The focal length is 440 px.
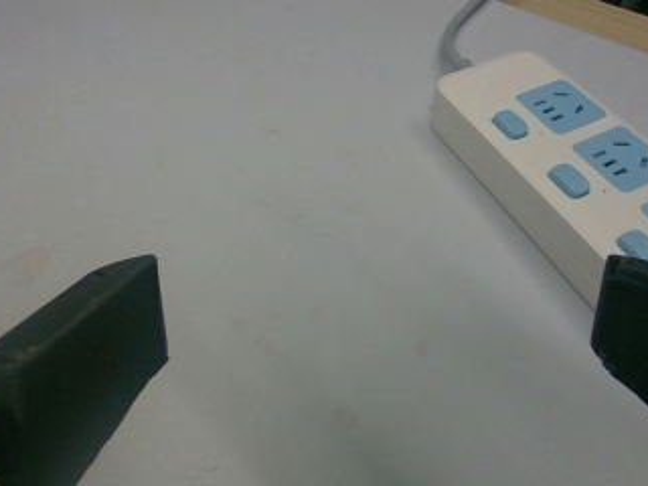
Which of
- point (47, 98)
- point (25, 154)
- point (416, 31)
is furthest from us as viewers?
point (416, 31)

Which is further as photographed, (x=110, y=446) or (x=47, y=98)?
(x=47, y=98)

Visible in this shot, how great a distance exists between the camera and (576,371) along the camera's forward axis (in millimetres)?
177

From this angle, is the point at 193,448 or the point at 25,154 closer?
the point at 193,448

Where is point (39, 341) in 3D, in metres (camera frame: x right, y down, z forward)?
(-0.039, 0.014, 0.062)

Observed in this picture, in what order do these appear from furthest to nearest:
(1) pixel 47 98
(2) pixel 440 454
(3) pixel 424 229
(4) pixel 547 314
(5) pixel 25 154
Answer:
(1) pixel 47 98
(5) pixel 25 154
(3) pixel 424 229
(4) pixel 547 314
(2) pixel 440 454

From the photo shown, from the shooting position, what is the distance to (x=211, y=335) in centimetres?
19.3

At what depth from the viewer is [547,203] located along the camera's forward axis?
191 mm

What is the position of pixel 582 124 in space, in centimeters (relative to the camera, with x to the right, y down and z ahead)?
(13.0, -6.0, 21.6)

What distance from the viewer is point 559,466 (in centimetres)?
15.8

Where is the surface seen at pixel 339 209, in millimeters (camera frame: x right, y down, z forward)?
(8, -17, 230)

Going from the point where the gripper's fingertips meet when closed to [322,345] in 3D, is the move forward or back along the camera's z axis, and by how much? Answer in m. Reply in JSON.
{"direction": "forward", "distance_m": 0.076}

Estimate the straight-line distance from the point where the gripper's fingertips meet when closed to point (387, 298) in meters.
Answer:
0.091

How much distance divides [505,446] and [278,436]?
0.086 m

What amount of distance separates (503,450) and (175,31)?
344 millimetres

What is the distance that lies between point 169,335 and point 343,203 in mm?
106

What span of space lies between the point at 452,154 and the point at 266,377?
159 millimetres

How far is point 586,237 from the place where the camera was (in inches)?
7.04

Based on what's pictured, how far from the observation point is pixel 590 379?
0.175m

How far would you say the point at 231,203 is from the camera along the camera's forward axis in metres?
0.236

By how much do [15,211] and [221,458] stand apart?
17.6 centimetres

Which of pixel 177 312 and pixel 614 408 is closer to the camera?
pixel 614 408

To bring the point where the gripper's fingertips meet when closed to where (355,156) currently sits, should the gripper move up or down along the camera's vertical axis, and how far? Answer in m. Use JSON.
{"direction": "up", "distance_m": 0.056}

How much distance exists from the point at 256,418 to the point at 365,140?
0.163 m

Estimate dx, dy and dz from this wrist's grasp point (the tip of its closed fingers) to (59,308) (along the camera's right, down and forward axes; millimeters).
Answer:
(-54, 4, -42)

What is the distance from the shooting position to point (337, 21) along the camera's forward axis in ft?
1.093

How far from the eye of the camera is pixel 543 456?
160mm
